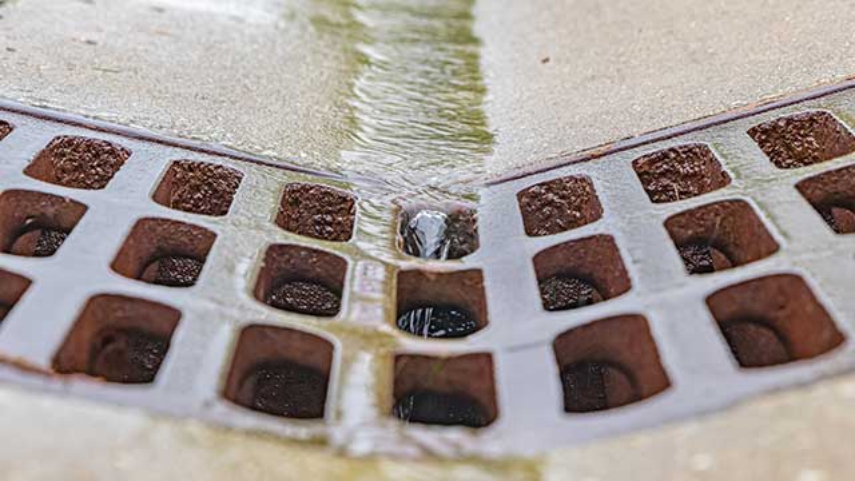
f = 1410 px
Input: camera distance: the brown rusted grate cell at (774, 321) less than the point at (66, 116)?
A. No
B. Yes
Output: B. Yes
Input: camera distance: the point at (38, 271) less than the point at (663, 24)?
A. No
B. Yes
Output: B. Yes
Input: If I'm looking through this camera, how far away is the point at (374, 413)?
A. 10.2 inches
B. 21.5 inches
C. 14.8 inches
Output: C. 14.8 inches
